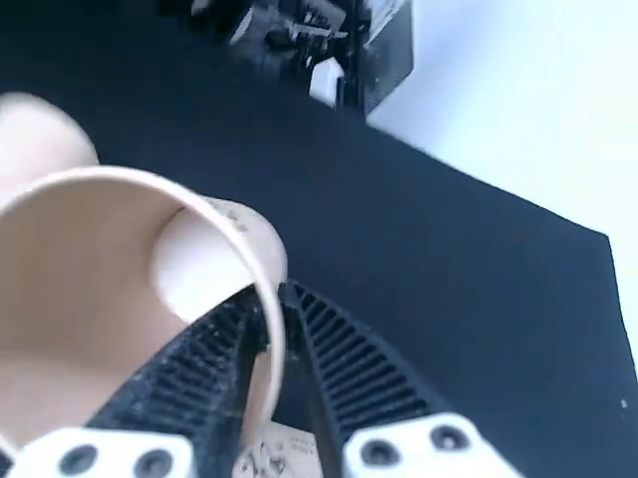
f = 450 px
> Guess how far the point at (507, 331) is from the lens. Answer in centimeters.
Its depth is about 39 centimeters.
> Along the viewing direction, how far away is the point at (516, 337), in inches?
Its depth is about 16 inches.
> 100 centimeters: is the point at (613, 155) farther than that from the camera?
no
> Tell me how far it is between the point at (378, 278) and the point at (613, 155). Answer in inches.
The distance is about 14 inches.
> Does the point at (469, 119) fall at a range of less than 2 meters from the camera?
yes
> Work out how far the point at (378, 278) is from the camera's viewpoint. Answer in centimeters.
Estimated at 36 centimeters.
